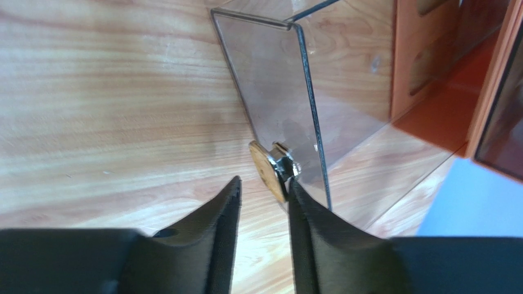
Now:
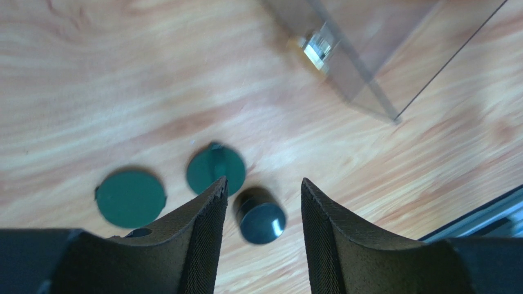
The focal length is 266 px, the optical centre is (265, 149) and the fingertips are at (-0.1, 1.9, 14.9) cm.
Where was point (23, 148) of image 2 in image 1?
out of view
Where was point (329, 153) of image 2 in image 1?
[245, 252]
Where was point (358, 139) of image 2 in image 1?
[275, 239]
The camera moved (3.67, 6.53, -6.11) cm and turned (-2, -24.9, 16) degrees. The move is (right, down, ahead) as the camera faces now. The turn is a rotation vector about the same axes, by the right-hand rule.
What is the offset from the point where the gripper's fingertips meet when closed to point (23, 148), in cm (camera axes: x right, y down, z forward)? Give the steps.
Same point in image 1: out of view, so can't triangulate
Depth ≈ 18.7 cm
Right of the camera ≈ -17.2 cm
Down from the camera ≈ -0.1 cm
Offset = (right, down, depth) - fingertips = (-17.2, -0.1, 18.7) - (-0.1, 1.9, 14.9) = (-17.1, -2.0, 3.8) cm
Would closing now pinch that exact spot? no
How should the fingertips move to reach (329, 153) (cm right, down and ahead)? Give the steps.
Same point in image 1: (245, 252)
Lens distortion: small
With the camera's turn undone = (245, 252) rotated by (2, 24.9, -16) degrees = (394, 235)
Parallax in y = 235 - 153 = 82 px
Pixels from centre = 235 - 149 = 86 px
Depth = (focal length * move down - pixels from centre * move ahead) / parallax = (266 * 6.53 - 86 * (-6.11)) / 82 = (1736.98 - (-525.46)) / 82 = 2262.44 / 82 = 27.6 cm
Right of the camera = (x - centre x) * depth / focal length = (329 - 265) * 27.6 / 266 = 6.6 cm
Down from the camera = (y - centre y) * depth / focal length = (153 - 149) * 27.6 / 266 = 0.4 cm
Offset = (right, down, depth) - fingertips = (6.6, 0.4, 27.6) - (-0.1, 1.9, 14.9) = (6.7, -1.5, 12.7) cm
Would closing now pinch that exact spot? no
